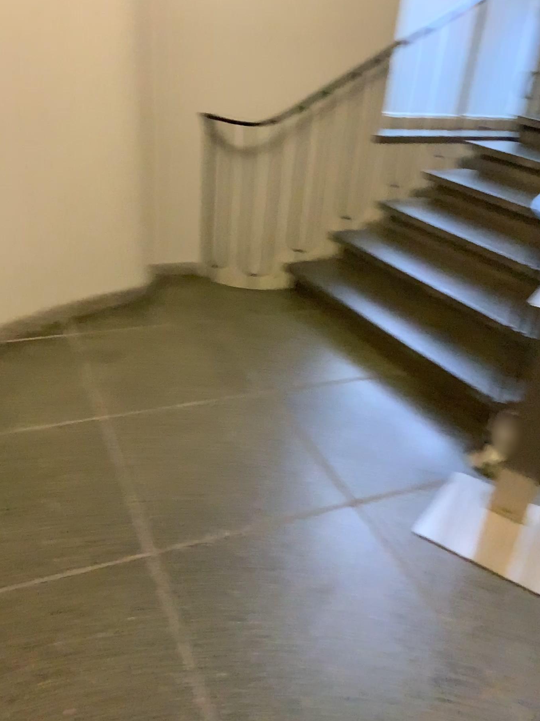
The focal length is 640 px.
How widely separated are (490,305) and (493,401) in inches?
22.3

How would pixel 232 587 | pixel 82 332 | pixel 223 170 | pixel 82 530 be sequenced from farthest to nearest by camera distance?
pixel 223 170, pixel 82 332, pixel 82 530, pixel 232 587

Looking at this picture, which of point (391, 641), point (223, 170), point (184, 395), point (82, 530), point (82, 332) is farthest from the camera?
point (223, 170)

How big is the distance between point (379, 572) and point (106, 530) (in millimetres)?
810

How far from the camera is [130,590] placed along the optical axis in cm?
171

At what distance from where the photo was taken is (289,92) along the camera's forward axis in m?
3.59

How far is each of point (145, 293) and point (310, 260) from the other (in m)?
1.04

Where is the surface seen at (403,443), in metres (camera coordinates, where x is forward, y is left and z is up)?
(2.45, -0.51, -0.32)

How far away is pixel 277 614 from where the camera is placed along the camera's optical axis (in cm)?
169

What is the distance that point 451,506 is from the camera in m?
2.12

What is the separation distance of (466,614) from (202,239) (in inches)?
104

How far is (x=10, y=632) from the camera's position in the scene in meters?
1.57

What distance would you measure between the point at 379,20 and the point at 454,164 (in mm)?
994

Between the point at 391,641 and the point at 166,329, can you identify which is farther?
the point at 166,329

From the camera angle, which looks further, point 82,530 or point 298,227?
point 298,227

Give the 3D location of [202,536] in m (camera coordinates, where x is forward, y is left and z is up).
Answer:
(1.92, 0.20, -0.53)

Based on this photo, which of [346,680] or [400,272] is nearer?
[346,680]

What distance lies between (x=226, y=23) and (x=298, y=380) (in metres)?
1.92

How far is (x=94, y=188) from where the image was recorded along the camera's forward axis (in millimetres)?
2991

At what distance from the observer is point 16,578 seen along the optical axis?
1.71 m

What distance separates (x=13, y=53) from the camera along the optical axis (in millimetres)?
2462

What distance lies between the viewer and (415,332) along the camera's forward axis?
298 centimetres

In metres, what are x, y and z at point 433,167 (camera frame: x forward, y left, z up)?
(4.14, -1.07, 1.26)
